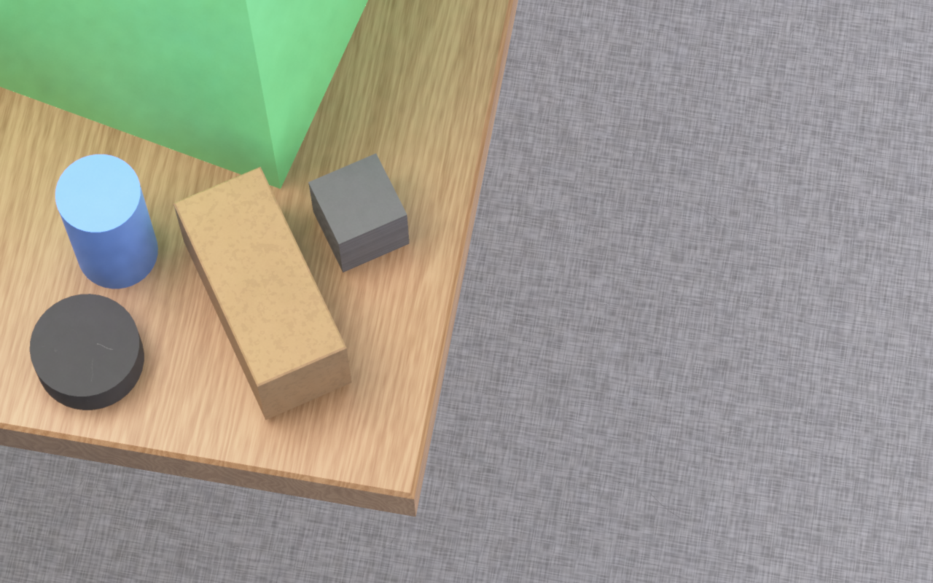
**what is distance of the spot at pixel 597,385 to the camera
Report lengths in meters. Just the number.**
1.9

**What's the depth of the cap at 87,352 in this frame? Report lengths in meters. Just the number.**
1.2

**distance from camera to the box at 263,293? Report lengths in meters. Just the number.**
1.2

**From where this photo was taken, how far away is the cube at 359,212? Report lengths in meters. Just the number.**
1.2

**How far does the spot at pixel 128,215 lie from the point of view of this shot? Report lengths in meters. Just the number.**
1.2

**which is nearer, the spot at pixel 68,464 or the cylinder at 107,221**
cylinder at 107,221

